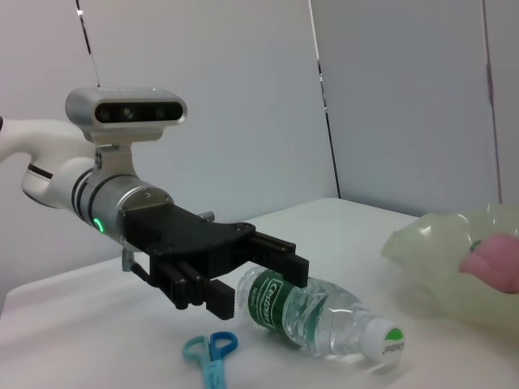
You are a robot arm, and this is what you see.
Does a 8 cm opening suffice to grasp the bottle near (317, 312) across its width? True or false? true
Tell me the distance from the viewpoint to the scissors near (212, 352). approximately 45.8 cm
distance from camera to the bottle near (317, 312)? approximately 41.1 cm
